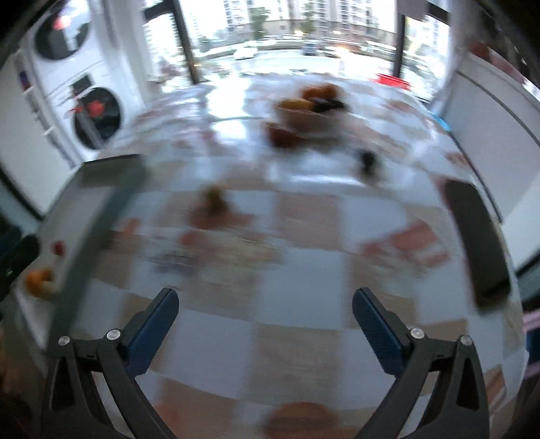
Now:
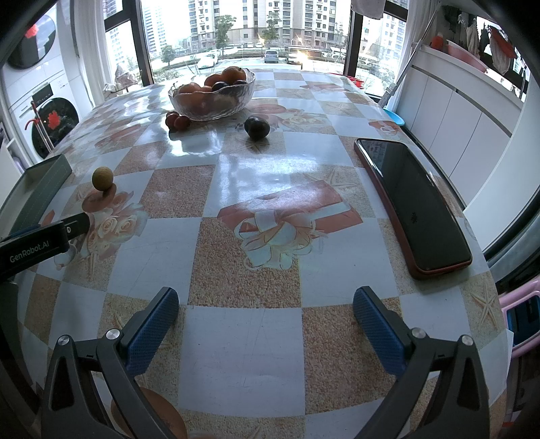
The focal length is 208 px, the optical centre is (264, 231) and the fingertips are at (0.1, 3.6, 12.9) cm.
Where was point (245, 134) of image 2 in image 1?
[353, 162]
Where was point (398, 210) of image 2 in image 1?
[472, 250]
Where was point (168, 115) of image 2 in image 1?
[273, 129]
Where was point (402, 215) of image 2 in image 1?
[475, 255]
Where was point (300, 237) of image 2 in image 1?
[416, 272]
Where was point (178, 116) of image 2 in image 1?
[286, 132]
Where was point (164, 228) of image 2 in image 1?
[309, 259]
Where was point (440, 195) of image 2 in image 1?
[498, 237]
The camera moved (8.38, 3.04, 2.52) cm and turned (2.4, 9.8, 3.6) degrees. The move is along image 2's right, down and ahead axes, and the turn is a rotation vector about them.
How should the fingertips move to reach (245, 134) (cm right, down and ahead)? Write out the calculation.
In image 1: (353, 162)
Lens distortion: too large to triangulate
Estimated depth ≈ 21.6 cm
Right of the camera ≈ -2.1 cm
Down from the camera ≈ -10.9 cm
From the fingertips = (right, down, depth) − fingertips = (-2.1, -10.9, 21.6) − (0.1, 3.6, 12.9) = (-2.2, -14.5, 8.7) cm
Between the fingers? no
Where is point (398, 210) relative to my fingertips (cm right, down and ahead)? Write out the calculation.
In image 1: (472, 250)
Lens distortion: too large to triangulate
Estimated depth ≈ 13.8 cm
Right of the camera ≈ 10.4 cm
Down from the camera ≈ -1.7 cm
From the fingertips = (right, down, depth) − fingertips = (10.4, -1.7, 13.8) − (0.1, 3.6, 12.9) = (10.3, -5.3, 0.9) cm
Between the fingers? no
